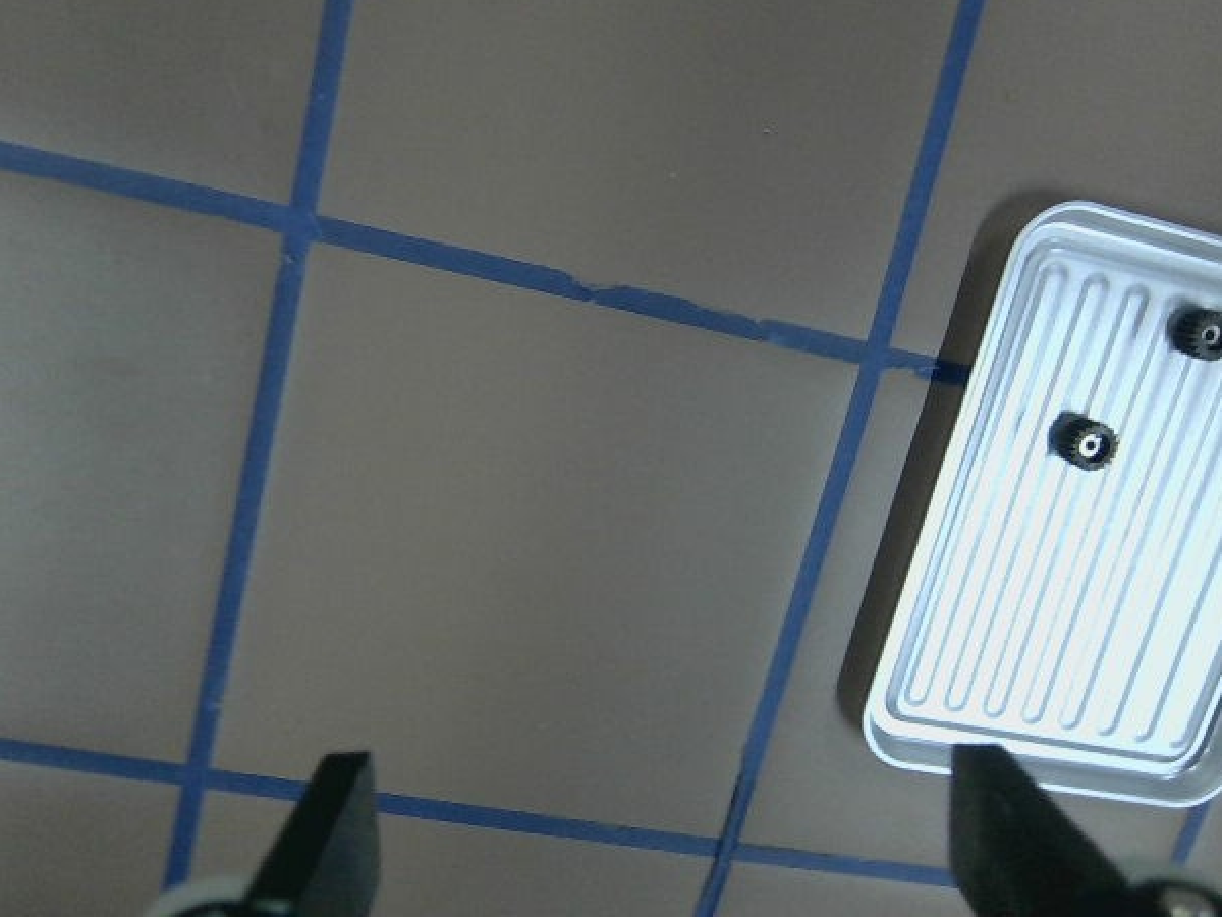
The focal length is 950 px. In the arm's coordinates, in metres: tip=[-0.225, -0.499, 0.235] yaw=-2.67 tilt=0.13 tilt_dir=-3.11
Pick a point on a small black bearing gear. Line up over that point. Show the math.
Small black bearing gear: at (1200, 331)
Where the gripper would land: (547, 472)
Offset right in the picture ≈ 0.279 m
Offset up in the picture ≈ 0.051 m
Picture right, in the arm's axes = (cos(yaw), sin(yaw)) = (cos(-2.67), sin(-2.67)) = (-0.891, -0.454)
Picture up, in the arm's axes = (-sin(yaw), cos(yaw)) = (0.454, -0.891)
Move = offset right × picture right + offset up × picture up = 0.279 × (-0.891, -0.454) + 0.051 × (0.454, -0.891) = (-0.225, -0.172) m
Target = tip + move = (-0.225, -0.499) + (-0.225, -0.172) = (-0.450, -0.671) m
Distance to move = √((-0.225)² + (-0.172)²) = 0.283 m
Lined up before the move (within 0.02 m)? 0.283 ≥ 0.02, so no
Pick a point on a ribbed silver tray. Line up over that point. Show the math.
Ribbed silver tray: at (1064, 626)
Where the gripper would land: (547, 472)
Offset right in the picture ≈ 0.238 m
Offset up in the picture ≈ -0.086 m
Picture right, in the arm's axes = (cos(yaw), sin(yaw)) = (cos(-2.67), sin(-2.67)) = (-0.891, -0.454)
Picture up, in the arm's axes = (-sin(yaw), cos(yaw)) = (0.454, -0.891)
Move = offset right × picture right + offset up × picture up = 0.238 × (-0.891, -0.454) + (-0.086) × (0.454, -0.891) = (-0.251, -0.031) m
Target = tip + move = (-0.225, -0.499) + (-0.251, -0.031) = (-0.476, -0.530) m
Distance to move = √((-0.251)² + (-0.031)²) = 0.253 m
Lined up before the move (within 0.02 m)? 0.253 ≥ 0.02, so no
